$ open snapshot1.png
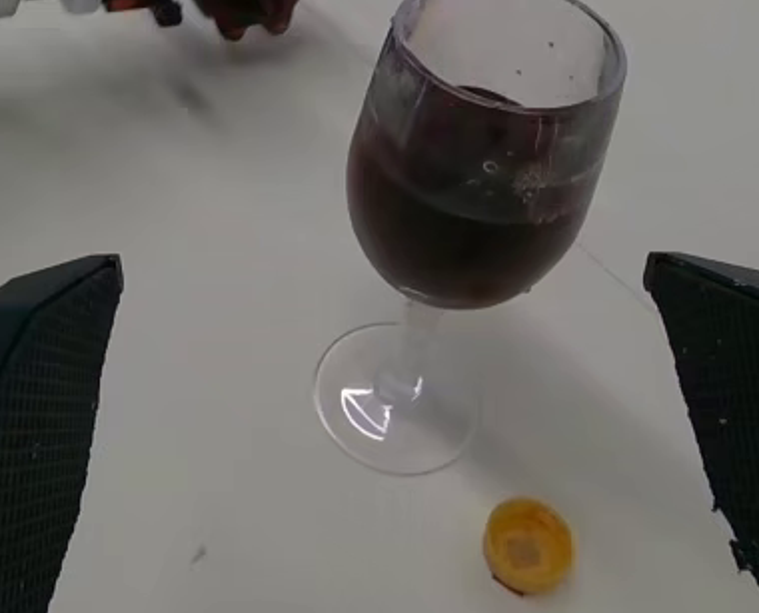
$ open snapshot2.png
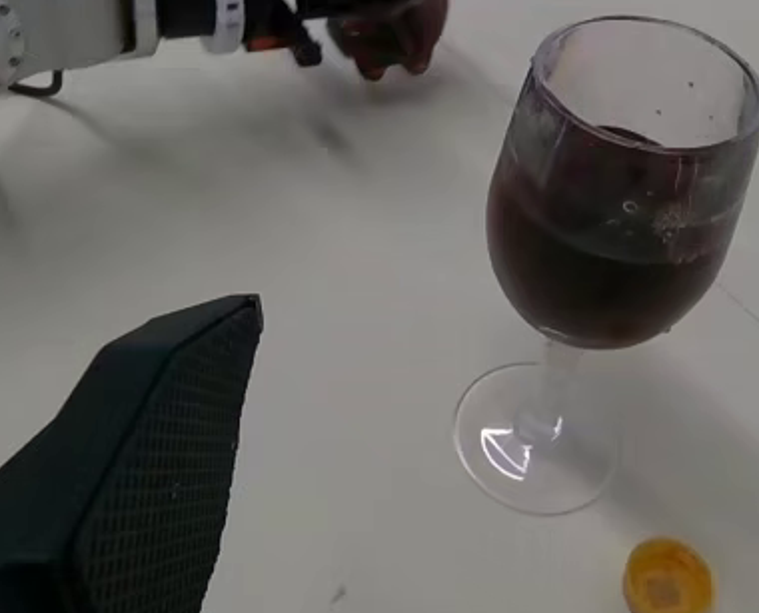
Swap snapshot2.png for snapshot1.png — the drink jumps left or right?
left
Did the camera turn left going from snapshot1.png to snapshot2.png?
yes
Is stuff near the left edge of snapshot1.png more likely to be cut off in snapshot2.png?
no
